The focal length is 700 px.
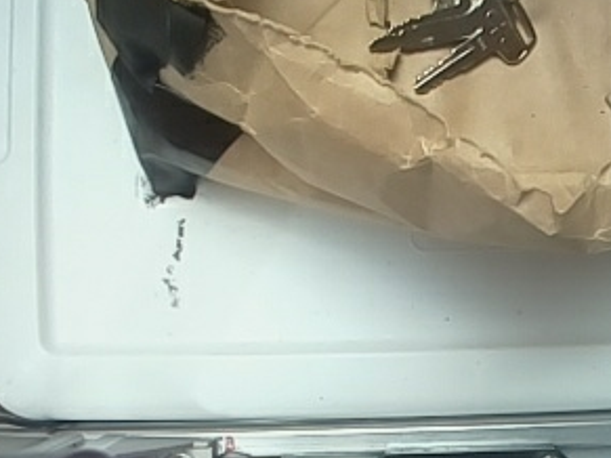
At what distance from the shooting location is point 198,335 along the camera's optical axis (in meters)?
0.287

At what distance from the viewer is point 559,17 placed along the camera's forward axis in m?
0.283

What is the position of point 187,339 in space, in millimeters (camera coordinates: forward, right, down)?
(288, -48, 45)

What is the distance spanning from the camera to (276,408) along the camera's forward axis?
0.280 m

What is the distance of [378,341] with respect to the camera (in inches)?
10.91

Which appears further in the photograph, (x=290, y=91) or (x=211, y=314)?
(x=211, y=314)

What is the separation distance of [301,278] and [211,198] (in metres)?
0.050

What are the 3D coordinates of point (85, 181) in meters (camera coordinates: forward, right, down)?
(0.300, -0.093, -0.020)

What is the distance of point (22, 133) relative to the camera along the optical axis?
305 mm

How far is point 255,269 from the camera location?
0.941ft

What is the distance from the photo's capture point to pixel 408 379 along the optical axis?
0.275 m

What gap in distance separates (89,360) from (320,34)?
0.543 ft

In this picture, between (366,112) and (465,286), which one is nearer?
(366,112)

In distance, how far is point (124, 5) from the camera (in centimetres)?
18.4

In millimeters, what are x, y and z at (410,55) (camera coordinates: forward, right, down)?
(288, 43, -72)

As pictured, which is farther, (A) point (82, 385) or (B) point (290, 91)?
(A) point (82, 385)

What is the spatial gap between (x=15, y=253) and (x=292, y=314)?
120mm

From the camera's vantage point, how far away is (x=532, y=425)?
266 mm

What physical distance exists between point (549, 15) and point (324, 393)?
0.601ft

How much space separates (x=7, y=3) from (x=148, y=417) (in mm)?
190

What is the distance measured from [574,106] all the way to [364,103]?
148 mm
